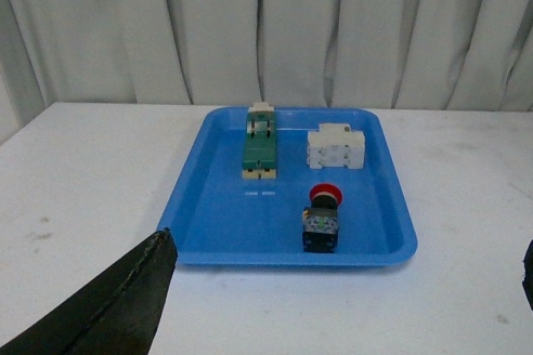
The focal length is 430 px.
The blue tray at <229, 225> lies roughly four hundred five millimetres from the fingertips.
Counting only the direction the gripper points, the button at <323, 218> is ahead of the jaw tips by two hundred seventy-six millimetres.
